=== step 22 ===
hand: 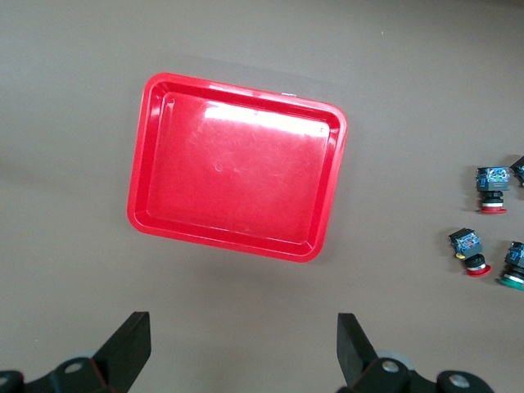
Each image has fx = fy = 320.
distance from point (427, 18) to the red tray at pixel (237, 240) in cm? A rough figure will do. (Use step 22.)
About 47 cm.
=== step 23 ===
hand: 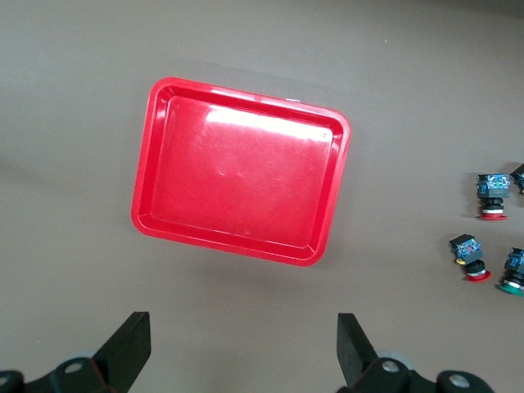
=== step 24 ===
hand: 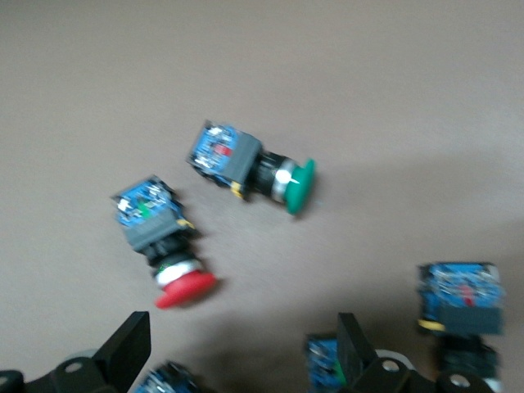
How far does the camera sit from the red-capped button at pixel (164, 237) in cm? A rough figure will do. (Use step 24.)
About 19 cm.
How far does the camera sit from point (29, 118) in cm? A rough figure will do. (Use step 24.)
About 25 cm.
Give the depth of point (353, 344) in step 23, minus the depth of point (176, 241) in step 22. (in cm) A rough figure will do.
-44 cm.
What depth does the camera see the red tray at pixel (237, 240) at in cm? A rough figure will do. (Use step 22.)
About 53 cm.
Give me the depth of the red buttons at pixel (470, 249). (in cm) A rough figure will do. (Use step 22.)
About 52 cm.
